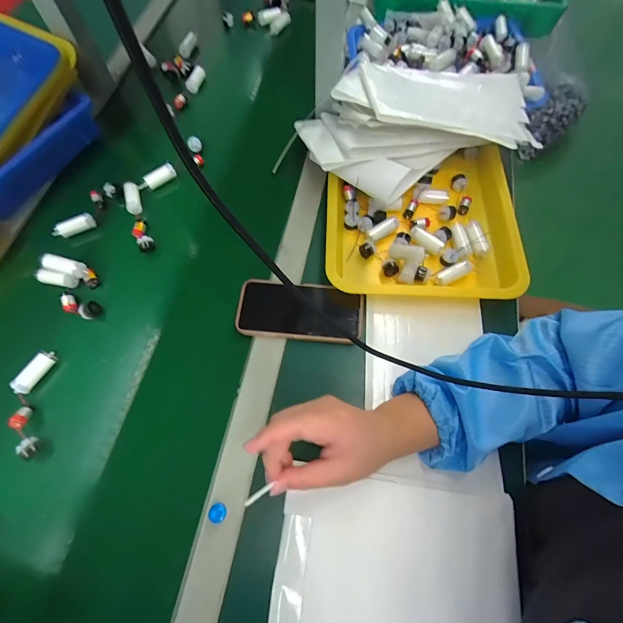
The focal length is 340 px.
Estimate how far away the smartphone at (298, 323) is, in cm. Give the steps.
Opposite edges: (237, 306), (363, 317)
Real size parallel to the image plane ≈ 16.5 cm
Size in pixels = sqrt((363 - 237)^2 + (317 - 306)^2) = 126 px
Depth = focal length * real size / size in pixels = 340 * 16.5 / 126 = 44.5 cm
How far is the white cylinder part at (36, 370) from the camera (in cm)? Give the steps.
Opposite edges: (53, 352), (14, 393)
Real size parallel to the image plane ≈ 7.0 cm
Size in pixels = sqrt((53 - 14)^2 + (393 - 352)^2) = 57 px
Depth = focal length * real size / size in pixels = 340 * 7.0 / 57 = 41.8 cm
